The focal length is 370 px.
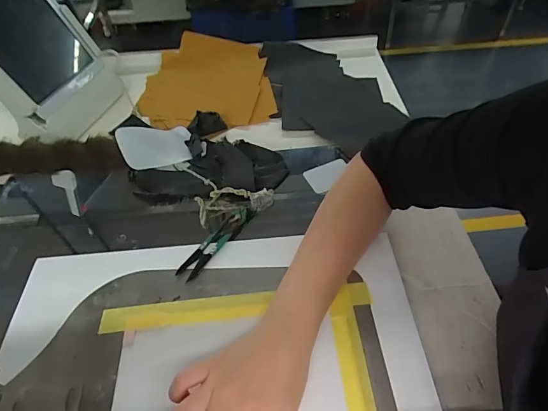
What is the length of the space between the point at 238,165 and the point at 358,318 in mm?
240

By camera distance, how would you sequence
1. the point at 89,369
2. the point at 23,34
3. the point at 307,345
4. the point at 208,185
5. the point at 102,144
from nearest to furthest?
1. the point at 307,345
2. the point at 89,369
3. the point at 208,185
4. the point at 102,144
5. the point at 23,34

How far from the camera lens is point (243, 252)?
417 millimetres

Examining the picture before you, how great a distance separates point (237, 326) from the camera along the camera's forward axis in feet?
1.20

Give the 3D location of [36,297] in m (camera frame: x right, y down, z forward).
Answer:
(-0.236, 0.092, 0.392)

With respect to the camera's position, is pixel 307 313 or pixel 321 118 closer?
pixel 307 313

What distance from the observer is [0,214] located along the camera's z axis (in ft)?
1.51

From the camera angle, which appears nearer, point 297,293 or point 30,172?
point 297,293

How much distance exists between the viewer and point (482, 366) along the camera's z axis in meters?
0.35

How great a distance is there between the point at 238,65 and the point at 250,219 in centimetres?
34.8

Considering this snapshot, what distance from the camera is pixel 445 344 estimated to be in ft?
1.19

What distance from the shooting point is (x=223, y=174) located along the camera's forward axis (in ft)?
1.55

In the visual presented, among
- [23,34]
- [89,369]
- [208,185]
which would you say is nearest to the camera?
[89,369]

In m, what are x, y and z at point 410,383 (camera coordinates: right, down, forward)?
(0.124, 0.162, 0.334)

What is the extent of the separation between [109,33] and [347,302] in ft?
7.61

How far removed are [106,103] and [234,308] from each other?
47.0 centimetres

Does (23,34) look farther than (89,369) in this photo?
Yes

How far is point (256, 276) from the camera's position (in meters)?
0.40

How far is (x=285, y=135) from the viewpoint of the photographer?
0.57m

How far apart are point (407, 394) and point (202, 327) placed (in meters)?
0.20

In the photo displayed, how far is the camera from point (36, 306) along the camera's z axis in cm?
38.6

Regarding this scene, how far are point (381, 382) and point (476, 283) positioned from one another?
163mm

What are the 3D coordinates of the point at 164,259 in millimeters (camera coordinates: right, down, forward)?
(-118, 58, 418)
